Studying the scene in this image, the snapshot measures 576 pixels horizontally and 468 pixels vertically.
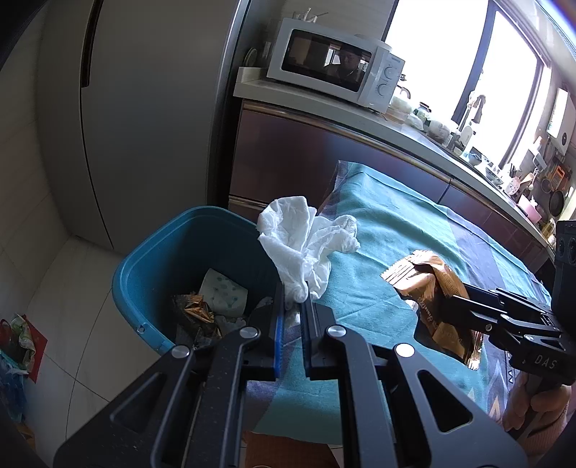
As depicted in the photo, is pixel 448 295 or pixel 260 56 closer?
pixel 448 295

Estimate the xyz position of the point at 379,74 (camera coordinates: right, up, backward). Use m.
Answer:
(0.308, 0.548, -0.576)

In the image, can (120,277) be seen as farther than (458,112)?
No

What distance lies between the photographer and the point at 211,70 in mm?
380

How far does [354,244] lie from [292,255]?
5.0 cm

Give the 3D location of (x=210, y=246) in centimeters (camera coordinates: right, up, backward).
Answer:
(-12.7, -2.1, -33.3)

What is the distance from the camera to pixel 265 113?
1.769 ft

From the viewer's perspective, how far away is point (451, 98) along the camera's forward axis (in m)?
0.92

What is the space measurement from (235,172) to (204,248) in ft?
1.33

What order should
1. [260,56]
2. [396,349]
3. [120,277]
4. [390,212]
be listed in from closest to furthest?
[396,349], [120,277], [390,212], [260,56]

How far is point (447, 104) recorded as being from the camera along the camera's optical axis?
959 millimetres

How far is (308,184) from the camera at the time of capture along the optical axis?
0.68 meters

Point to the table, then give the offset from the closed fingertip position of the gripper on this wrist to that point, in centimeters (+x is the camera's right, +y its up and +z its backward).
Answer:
(414, 230), offset (19.1, 3.7, -17.4)

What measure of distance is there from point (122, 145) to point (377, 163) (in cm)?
79.4

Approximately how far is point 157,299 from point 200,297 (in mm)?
69

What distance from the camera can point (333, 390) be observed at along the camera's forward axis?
127 mm

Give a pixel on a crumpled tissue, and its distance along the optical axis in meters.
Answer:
[306, 241], 0.151 meters

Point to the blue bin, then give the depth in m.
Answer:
[144,259], 0.230 m

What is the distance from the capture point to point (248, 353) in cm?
7.1

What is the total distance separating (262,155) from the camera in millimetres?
626
